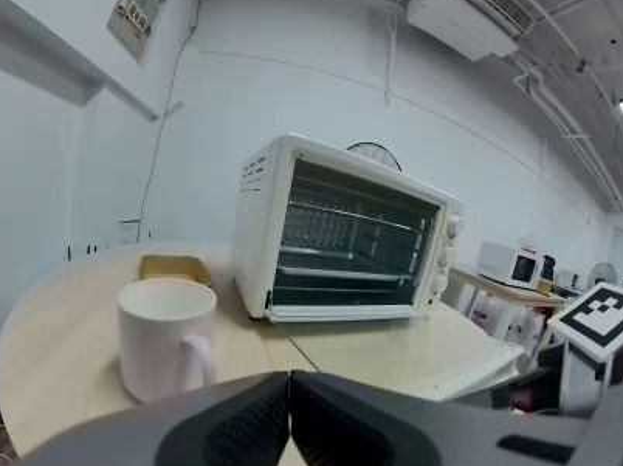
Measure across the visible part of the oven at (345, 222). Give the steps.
Actual span ≈ 25.5 cm
Opposite edges: (327, 323), (358, 155)
Apparent span = √((358 − 327)² + (323 − 155)²) = 171 px
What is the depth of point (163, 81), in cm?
130.3
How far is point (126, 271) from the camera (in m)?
0.43
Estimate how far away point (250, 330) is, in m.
0.32
